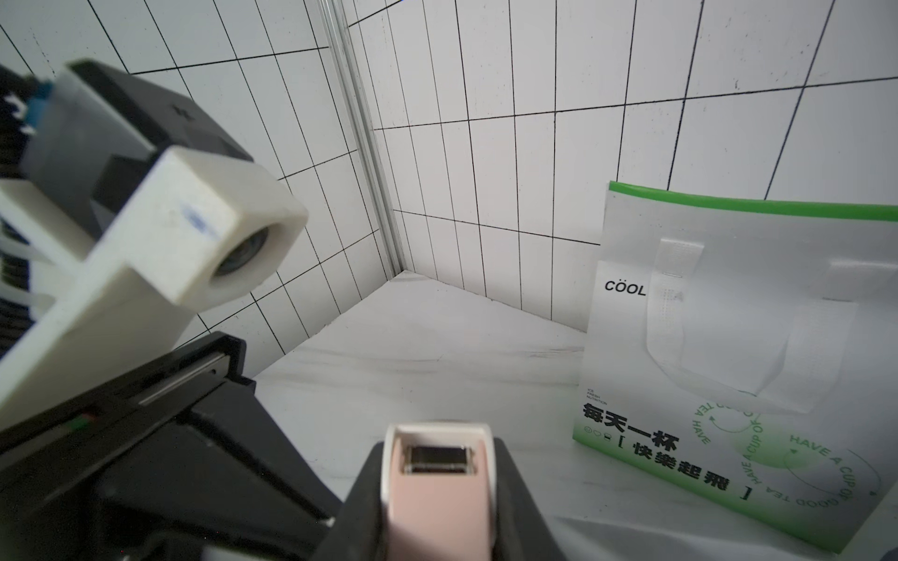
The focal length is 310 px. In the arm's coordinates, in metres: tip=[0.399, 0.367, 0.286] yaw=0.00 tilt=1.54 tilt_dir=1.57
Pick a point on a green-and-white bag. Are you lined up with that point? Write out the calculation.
Green-and-white bag: pixel (728, 340)
Spot straight below the gripper: (438, 459)
Gap right in the image ≈ 0.208 m
Gap up in the image ≈ 0.132 m
Image right, in the arm's axes = (cos(yaw), sin(yaw)) = (cos(0.00), sin(0.00)) = (1.000, 0.000)
Image up, in the arm's axes = (-sin(yaw), cos(yaw)) = (0.000, 1.000)
Move = gap right · image right + gap up · image up = 0.208 · (1.000, 0.000) + 0.132 · (0.000, 1.000) = (0.208, 0.132) m
New position = tip + move = (0.399, 0.367) + (0.208, 0.132) = (0.607, 0.499) m
Distance to move = √(0.208² + 0.132²) = 0.246 m
Lined up (within 0.02 m)? 0.246 ≥ 0.02, so no
